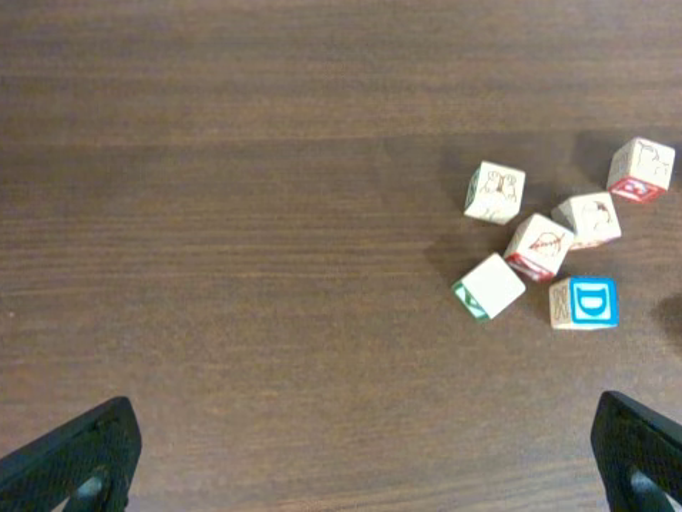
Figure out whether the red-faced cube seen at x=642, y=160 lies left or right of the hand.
right
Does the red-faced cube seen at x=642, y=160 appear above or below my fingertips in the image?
above
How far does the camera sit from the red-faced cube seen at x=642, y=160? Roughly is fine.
around 12 inches
